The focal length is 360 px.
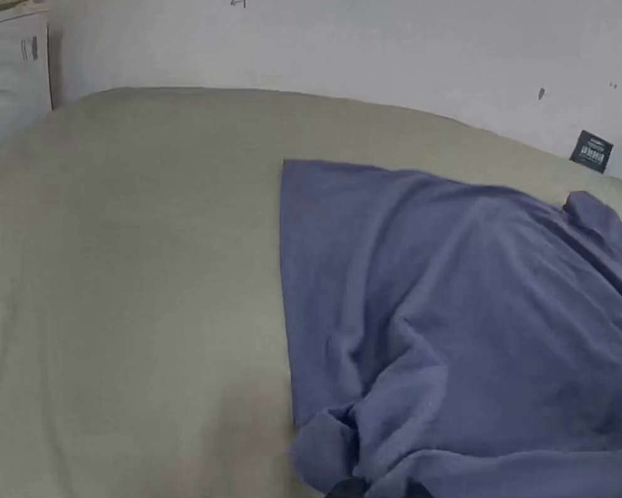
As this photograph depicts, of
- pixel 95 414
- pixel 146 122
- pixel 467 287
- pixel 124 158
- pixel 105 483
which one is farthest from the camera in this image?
pixel 146 122

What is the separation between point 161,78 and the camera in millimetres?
1047

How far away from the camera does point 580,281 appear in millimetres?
323

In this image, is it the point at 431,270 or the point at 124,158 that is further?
the point at 124,158

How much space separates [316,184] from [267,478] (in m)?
0.332

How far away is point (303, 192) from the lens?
1.347 feet

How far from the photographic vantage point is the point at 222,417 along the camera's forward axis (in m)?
0.190

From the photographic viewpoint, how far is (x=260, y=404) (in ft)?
0.654

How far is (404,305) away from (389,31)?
0.997 m

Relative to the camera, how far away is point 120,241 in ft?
1.050

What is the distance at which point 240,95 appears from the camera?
3.049 ft

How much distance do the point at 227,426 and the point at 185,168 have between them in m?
0.361

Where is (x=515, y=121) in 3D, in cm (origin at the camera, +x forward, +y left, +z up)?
(105.6, -66.2, 47.6)

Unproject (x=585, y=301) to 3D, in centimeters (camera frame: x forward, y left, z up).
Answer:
(29.7, -28.6, -4.1)

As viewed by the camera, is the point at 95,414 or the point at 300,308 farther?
the point at 300,308

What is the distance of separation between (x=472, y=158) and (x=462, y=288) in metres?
0.491

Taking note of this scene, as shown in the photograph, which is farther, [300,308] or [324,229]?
[324,229]

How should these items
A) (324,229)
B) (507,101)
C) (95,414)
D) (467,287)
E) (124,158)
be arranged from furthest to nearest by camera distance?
1. (507,101)
2. (124,158)
3. (324,229)
4. (467,287)
5. (95,414)

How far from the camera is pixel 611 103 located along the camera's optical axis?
37.25 inches

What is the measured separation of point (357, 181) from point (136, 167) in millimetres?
298

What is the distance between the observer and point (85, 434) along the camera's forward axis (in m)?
0.170

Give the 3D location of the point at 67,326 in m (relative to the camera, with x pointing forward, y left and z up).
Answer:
(0.235, 0.190, -0.046)

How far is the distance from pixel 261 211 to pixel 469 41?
3.221ft
